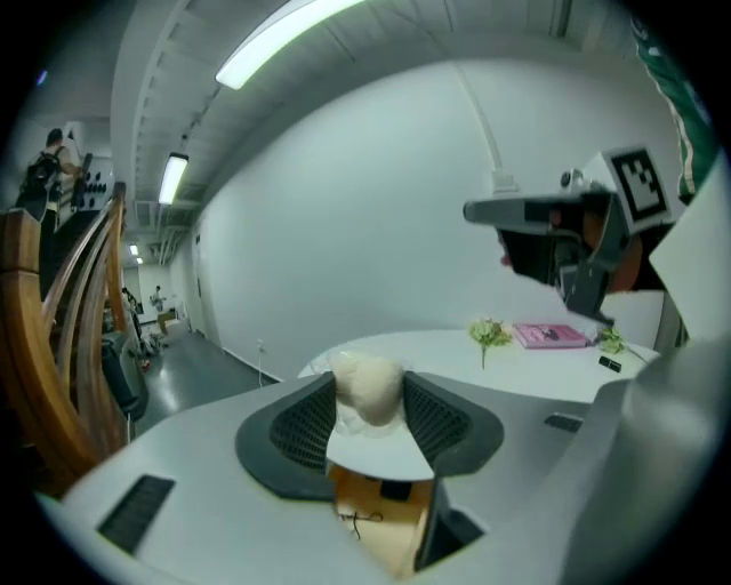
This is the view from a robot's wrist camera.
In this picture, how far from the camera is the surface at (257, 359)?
About 145 cm.
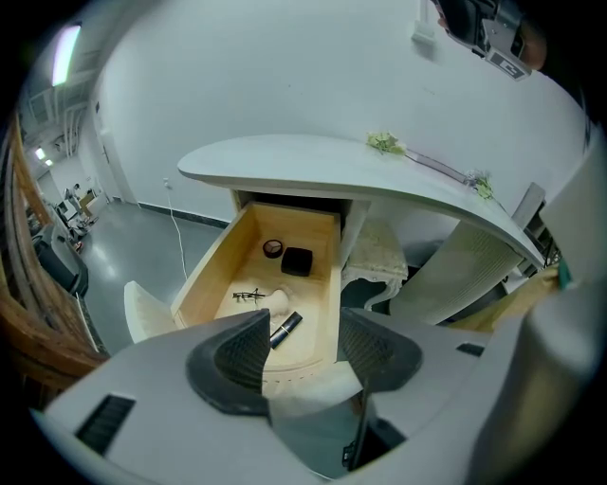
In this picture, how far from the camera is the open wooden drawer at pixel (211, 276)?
About 22 cm.
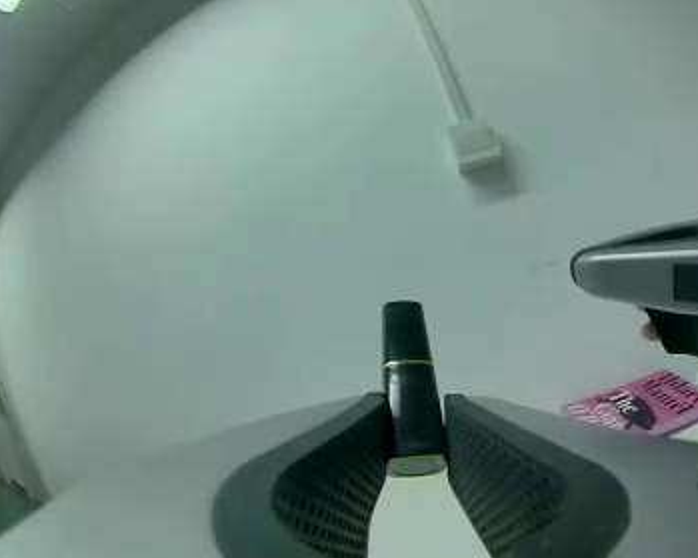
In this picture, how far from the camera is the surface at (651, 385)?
About 39 cm.
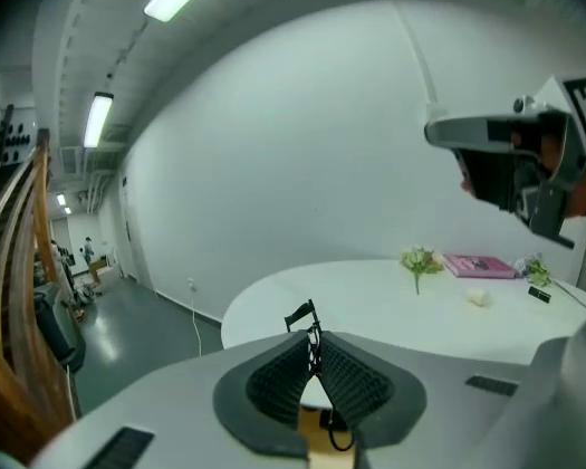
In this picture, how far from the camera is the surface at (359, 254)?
About 68 cm.
